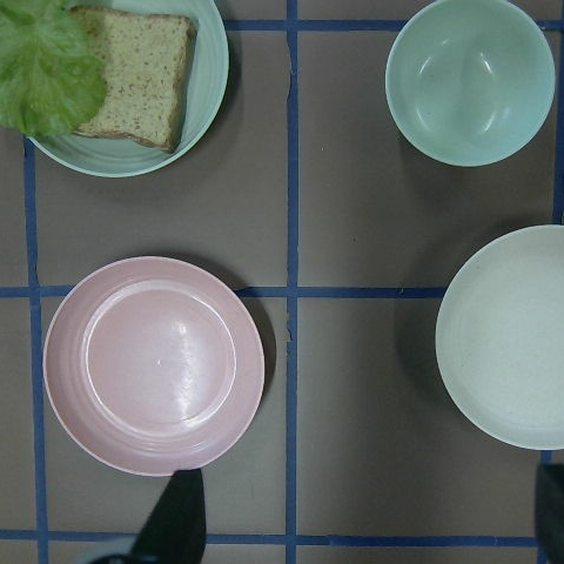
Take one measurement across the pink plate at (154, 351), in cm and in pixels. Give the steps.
True size ~ 20.5 cm
Edges: (47, 390), (259, 340)
Size in the image = sqrt((259 - 47)**2 + (390 - 340)**2) = 218 px
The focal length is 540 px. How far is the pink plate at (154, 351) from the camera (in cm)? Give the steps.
Distance from the camera = focal length * true size / size in the image = 540 * 20.5 / 218 = 50.8 cm
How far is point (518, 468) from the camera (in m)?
0.520
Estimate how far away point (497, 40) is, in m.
0.463
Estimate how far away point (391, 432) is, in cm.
52.1
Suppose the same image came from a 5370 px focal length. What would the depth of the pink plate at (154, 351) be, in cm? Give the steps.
Distance from the camera = focal length * true size / size in the image = 5370 * 20.5 / 218 = 505.0 cm
